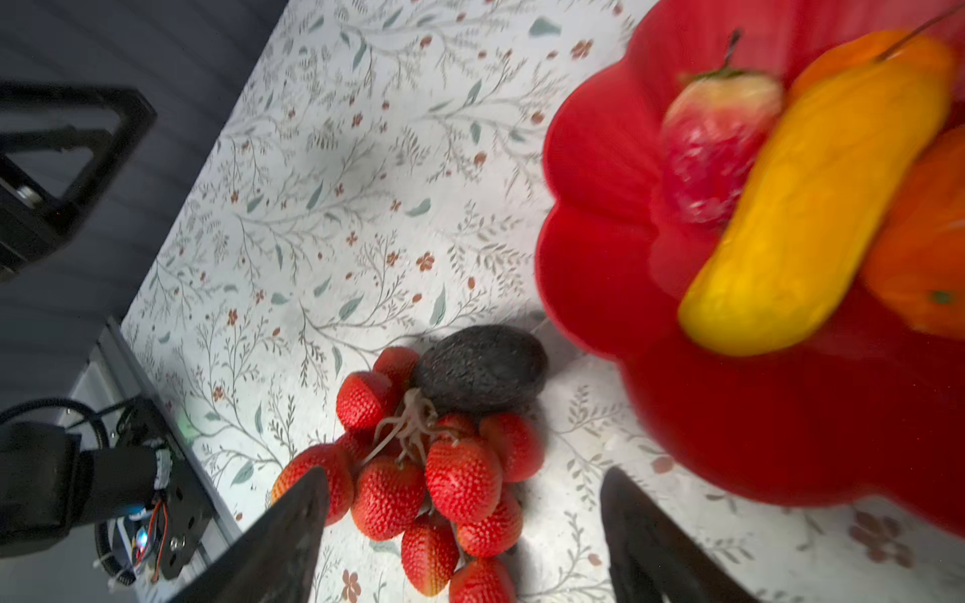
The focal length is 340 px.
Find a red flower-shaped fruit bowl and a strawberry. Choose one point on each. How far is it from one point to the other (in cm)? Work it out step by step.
Red flower-shaped fruit bowl: at (829, 421), depth ≈ 14.0 cm
Strawberry: at (464, 474), depth ≈ 15.7 cm
Gap across the image ≈ 15.4 cm
Depth gap = 15.7 - 14.0 = 1.7 cm
Total distance = √(gap across the image² + depth gap²) = √(15.4² + 1.7²) = 15.5 cm
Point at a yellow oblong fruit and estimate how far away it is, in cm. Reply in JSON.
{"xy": [769, 287], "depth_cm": 14.0}
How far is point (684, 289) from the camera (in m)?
0.193
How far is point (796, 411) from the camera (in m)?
0.147
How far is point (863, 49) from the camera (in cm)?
15.1
